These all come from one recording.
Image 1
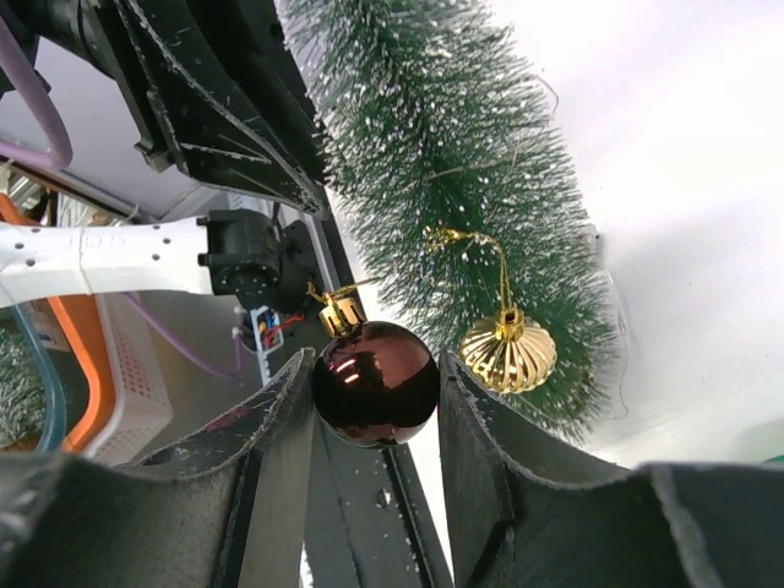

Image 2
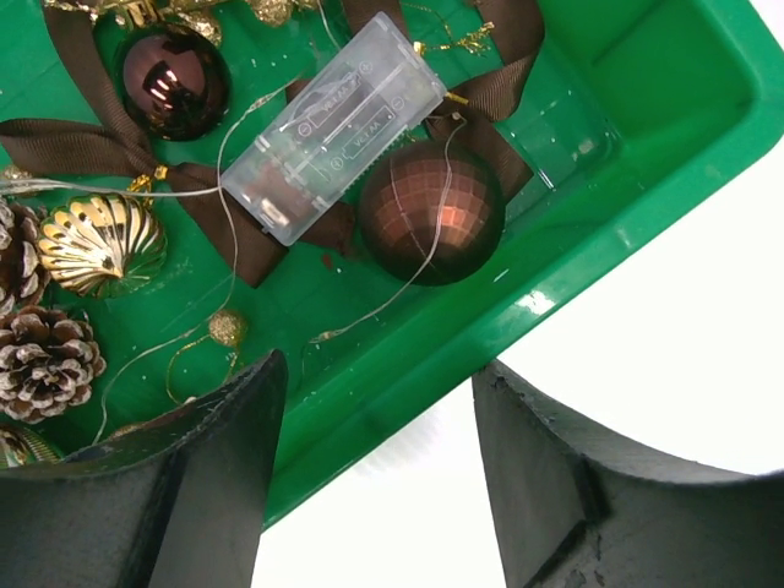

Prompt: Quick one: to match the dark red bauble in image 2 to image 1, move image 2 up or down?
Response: down

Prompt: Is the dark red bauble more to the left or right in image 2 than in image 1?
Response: left

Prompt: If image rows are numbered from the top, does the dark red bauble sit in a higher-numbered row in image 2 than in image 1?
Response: no

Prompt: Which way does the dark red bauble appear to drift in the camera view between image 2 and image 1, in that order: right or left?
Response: right

